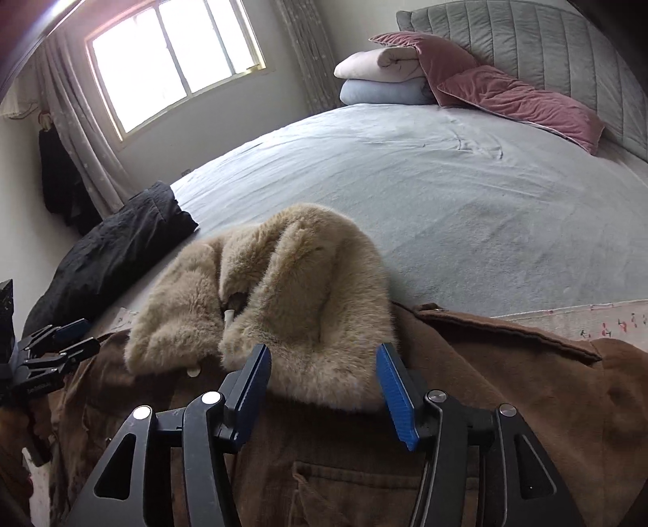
Looking at this photo, is point 457,95 or point 215,273 farther from where the picture was taken?
=> point 457,95
I'd like to know which is nearer the camera: point 416,183 or point 461,416.
=> point 461,416
Give me the depth of point 498,266. (in mm)
=> about 192 millimeters
Camera distance of point 305,247, in mm?
=> about 176 millimeters
I'd like the distance from the camera to point 371,403. (in mm)
=> about 115 millimeters
